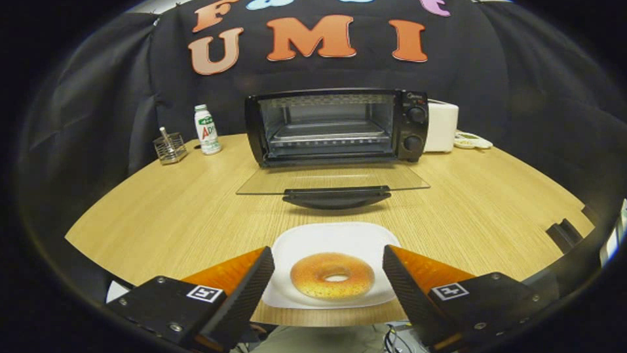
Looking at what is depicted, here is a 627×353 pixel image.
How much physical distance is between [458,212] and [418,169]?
17.0 centimetres

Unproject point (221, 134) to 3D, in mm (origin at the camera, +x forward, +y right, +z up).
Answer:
(1038, -490, 254)

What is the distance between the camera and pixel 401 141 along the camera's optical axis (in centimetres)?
39.3

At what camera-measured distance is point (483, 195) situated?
287 mm

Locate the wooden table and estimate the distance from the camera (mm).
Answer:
(179, 214), 338 mm

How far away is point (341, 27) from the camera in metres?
0.682

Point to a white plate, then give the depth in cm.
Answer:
(329, 237), 25.4 cm

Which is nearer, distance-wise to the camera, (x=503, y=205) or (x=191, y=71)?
(x=503, y=205)

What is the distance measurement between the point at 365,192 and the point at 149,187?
56.7 centimetres

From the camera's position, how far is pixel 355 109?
57.4cm

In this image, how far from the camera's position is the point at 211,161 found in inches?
23.68

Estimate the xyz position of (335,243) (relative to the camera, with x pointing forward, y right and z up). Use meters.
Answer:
(0.243, 0.025, -0.091)

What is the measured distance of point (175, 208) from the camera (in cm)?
35.9

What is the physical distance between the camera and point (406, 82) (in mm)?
774

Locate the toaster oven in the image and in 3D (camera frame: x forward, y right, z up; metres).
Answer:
[336,126], at (0.517, 0.056, 0.141)

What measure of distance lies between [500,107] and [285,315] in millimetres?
1232

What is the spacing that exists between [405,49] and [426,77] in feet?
0.549

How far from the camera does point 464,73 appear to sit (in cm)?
67.6

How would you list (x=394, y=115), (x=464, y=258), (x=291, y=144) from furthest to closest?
(x=291, y=144), (x=394, y=115), (x=464, y=258)

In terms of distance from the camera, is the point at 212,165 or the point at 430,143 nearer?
the point at 430,143

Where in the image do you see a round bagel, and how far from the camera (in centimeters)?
(332, 275), 18.9 centimeters
